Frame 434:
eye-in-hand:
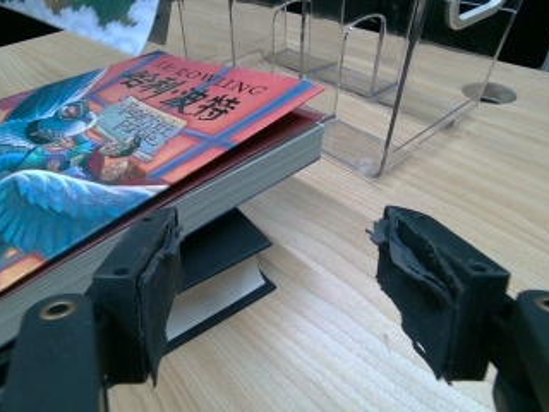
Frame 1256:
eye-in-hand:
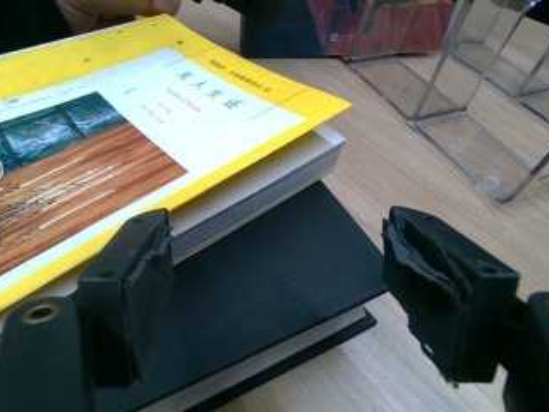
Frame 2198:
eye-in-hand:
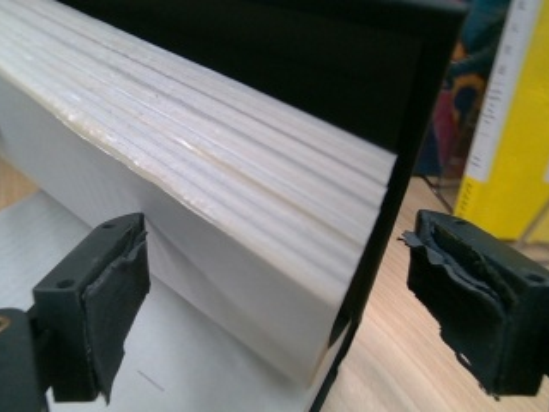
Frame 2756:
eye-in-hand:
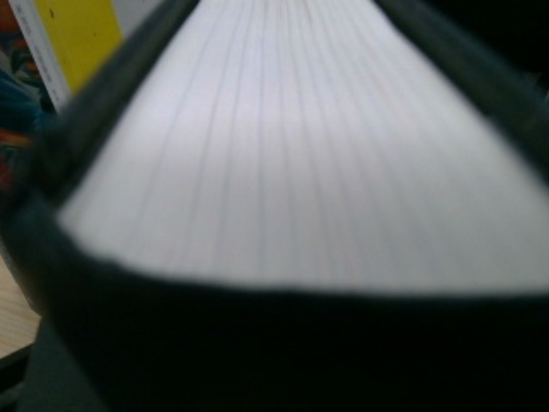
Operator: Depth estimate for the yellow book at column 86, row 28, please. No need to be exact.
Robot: 183 millimeters
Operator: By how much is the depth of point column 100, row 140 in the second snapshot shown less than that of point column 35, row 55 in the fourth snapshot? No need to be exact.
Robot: 45 millimeters
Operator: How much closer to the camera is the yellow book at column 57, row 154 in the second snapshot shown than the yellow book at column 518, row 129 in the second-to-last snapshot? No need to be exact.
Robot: 93 millimeters
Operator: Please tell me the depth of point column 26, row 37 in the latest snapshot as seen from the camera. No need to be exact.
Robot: 174 millimeters
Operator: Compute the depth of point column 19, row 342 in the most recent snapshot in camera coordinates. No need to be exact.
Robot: 232 millimeters
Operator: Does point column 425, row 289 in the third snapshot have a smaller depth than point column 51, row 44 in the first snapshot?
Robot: Yes
